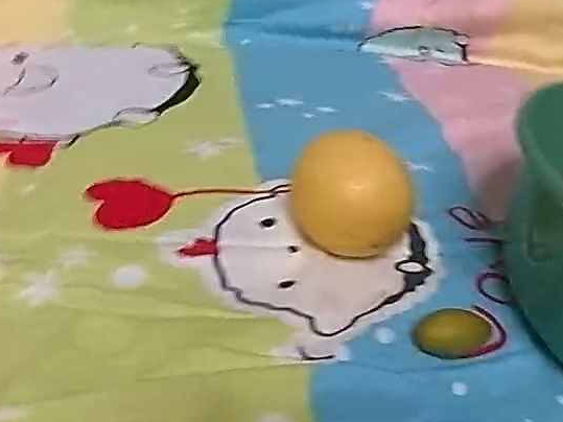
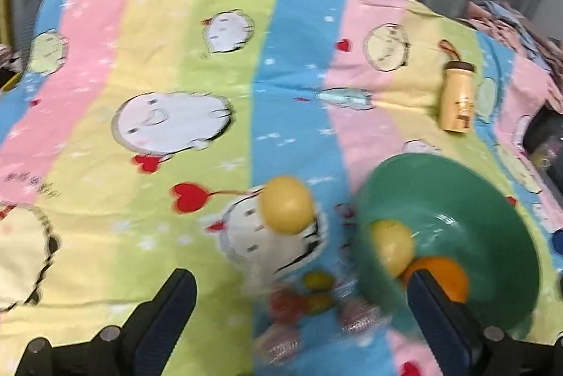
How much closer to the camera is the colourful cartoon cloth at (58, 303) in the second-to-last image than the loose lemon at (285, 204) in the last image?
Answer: 1.9 in
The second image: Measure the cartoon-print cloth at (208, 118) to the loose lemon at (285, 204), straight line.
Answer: 7.6 in
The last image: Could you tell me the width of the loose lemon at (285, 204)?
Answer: 2.0 in
